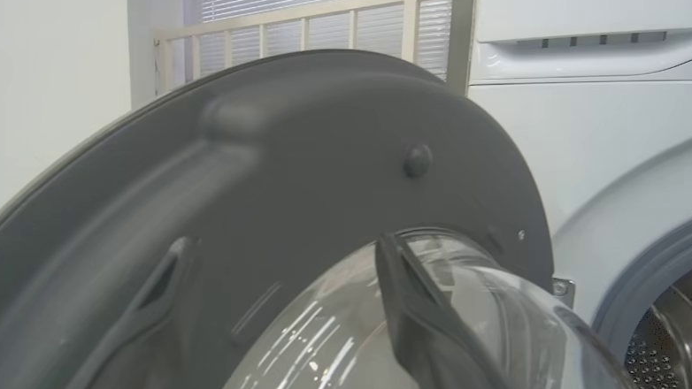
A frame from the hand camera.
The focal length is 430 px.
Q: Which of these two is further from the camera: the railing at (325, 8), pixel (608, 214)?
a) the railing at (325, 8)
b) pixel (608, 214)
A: a
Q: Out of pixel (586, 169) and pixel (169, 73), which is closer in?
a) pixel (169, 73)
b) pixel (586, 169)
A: b
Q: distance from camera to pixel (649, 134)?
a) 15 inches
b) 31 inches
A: a
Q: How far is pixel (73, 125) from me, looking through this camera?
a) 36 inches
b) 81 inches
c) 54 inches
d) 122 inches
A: c
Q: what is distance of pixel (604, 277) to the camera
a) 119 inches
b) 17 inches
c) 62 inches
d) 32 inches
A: b
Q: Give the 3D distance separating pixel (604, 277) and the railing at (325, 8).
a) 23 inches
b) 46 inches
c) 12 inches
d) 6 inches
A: b
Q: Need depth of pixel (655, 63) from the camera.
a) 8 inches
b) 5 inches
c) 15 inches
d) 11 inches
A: c
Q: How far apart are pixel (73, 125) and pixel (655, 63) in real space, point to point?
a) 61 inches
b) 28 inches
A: a
